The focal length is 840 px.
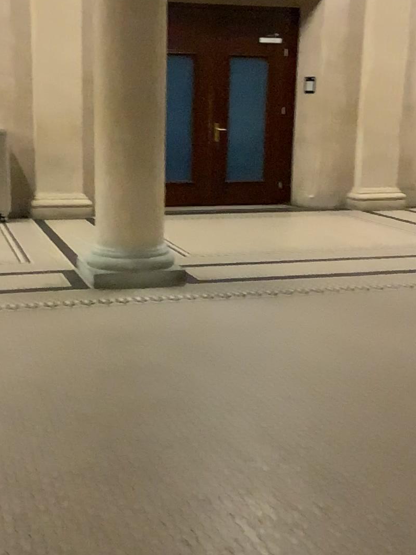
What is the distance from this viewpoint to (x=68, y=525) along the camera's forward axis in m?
2.72

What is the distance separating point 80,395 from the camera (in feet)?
12.7

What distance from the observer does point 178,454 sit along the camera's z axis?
10.8ft

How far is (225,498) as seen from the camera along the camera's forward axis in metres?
2.96

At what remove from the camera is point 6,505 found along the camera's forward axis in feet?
9.29

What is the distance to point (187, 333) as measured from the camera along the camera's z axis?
16.3ft

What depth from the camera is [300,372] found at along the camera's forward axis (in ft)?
14.2

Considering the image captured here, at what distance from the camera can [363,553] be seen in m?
2.63

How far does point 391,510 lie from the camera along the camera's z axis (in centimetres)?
291
